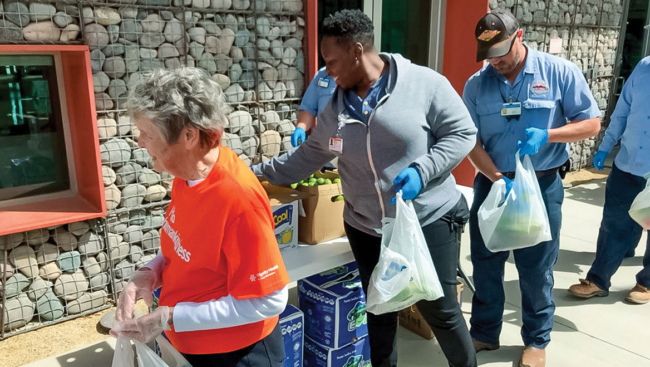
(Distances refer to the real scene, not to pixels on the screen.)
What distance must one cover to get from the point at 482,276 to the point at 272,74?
2.18 metres

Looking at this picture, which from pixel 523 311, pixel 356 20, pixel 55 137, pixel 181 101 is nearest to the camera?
pixel 181 101

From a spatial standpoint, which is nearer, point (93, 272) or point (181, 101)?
point (181, 101)

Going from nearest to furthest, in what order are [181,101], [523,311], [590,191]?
[181,101] < [523,311] < [590,191]

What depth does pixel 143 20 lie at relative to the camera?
3297 mm

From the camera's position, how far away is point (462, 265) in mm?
4324

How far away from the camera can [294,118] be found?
165 inches

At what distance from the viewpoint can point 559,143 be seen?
2.64 metres

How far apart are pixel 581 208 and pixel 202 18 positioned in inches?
184

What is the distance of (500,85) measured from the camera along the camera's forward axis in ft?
8.63

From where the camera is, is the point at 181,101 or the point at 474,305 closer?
the point at 181,101

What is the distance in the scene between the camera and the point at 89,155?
10.8ft

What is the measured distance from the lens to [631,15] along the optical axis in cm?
827

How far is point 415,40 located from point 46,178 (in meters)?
3.77

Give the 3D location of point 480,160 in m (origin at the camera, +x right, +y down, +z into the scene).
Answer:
(0.81, -0.12, 2.63)

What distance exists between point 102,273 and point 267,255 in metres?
2.57

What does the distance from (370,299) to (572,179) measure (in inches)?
235

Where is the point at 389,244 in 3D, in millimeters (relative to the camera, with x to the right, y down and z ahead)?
(246, 230, 1931)

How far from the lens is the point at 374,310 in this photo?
79.9 inches

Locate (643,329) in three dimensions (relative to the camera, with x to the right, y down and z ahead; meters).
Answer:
(2.04, 0.94, 3.26)

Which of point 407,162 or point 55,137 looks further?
point 55,137

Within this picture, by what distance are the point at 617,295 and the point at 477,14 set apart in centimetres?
293

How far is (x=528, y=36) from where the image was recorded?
232 inches
